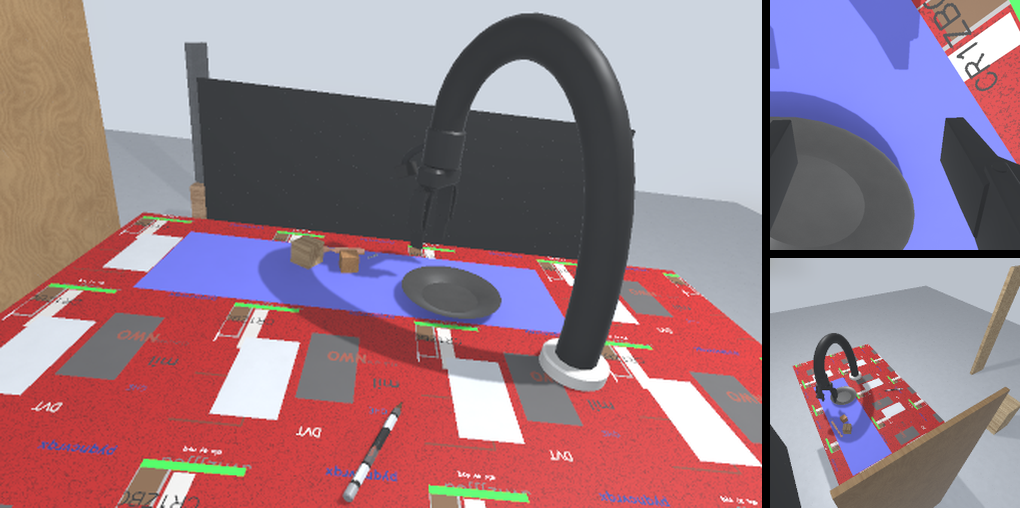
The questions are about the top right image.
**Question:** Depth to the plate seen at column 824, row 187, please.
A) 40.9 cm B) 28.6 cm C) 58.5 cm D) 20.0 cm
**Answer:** D) 20.0 cm

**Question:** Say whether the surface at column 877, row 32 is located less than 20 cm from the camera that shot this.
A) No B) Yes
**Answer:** B) Yes

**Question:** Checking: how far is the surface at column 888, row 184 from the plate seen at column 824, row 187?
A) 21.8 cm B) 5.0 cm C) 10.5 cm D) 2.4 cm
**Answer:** B) 5.0 cm

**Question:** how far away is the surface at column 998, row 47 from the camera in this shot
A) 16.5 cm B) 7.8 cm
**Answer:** A) 16.5 cm

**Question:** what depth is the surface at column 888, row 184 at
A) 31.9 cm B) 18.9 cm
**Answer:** B) 18.9 cm

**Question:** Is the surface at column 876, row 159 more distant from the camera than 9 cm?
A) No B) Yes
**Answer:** B) Yes

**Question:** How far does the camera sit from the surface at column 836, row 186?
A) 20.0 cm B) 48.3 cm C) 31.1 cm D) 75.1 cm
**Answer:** A) 20.0 cm

